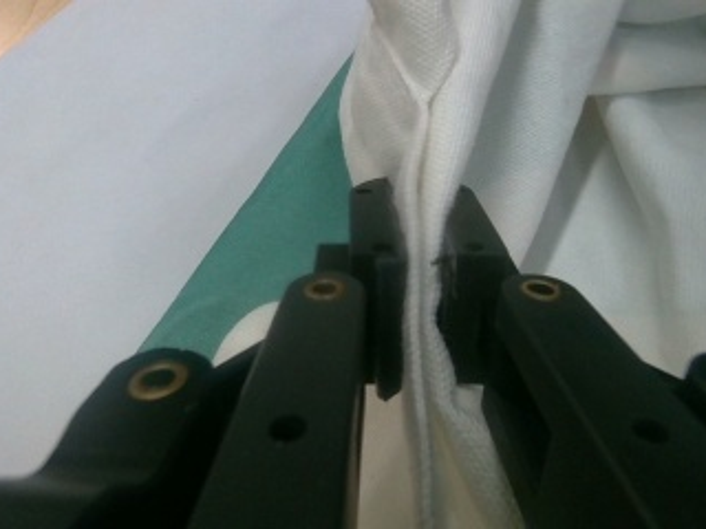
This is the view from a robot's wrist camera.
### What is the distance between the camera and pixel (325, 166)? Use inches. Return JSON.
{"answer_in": 8.0}

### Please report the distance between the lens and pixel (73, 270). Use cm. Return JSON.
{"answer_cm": 19.8}

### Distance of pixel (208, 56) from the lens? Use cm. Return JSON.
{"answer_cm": 24.7}

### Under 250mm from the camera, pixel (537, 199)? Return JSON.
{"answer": true}

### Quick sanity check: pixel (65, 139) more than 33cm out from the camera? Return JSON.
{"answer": false}

